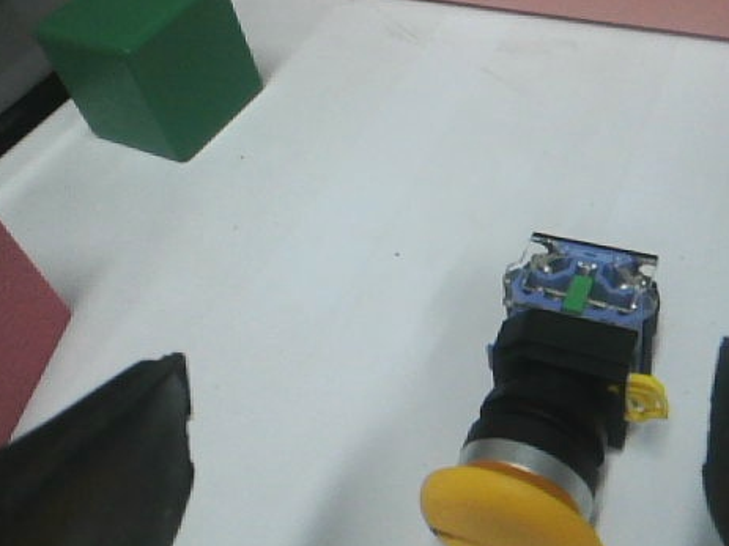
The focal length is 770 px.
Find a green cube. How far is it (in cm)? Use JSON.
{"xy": [147, 49], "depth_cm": 25.9}
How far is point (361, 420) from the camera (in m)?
0.203
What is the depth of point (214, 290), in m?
0.242
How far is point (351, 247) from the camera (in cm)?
24.6
